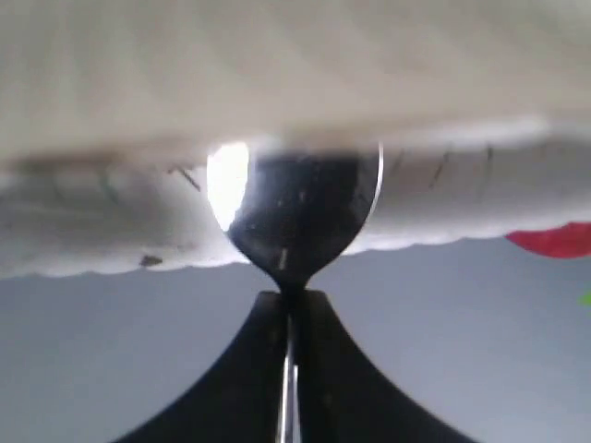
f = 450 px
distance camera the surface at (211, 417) It's roughly 6.4 cm from the lens.
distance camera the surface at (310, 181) It's roughly 10.6 cm from the lens.
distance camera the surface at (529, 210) It's roughly 10.5 cm from the lens.
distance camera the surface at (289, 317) It's roughly 10.3 cm from the lens.
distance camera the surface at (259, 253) It's roughly 10.8 cm from the lens.
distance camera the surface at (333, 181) It's roughly 10.7 cm from the lens.
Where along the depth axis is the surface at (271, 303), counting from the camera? About 10.7 cm from the camera.
